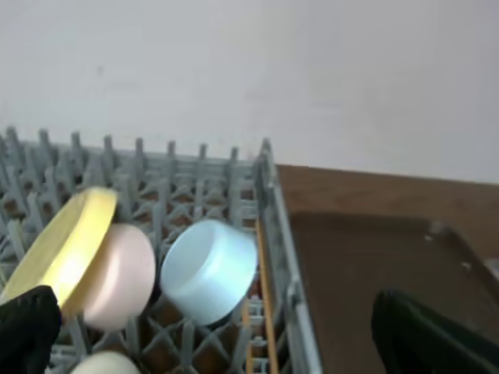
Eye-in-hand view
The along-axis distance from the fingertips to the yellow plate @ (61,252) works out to 15.6 centimeters.
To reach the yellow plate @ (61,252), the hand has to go left.
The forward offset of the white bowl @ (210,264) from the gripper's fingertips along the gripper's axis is 20.0 centimeters.
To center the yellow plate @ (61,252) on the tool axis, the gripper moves 12.4 centimeters to the left and 10.0 centimeters down.
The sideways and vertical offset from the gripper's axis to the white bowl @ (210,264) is 0.1 centimeters to the left and 14.6 centimeters down.
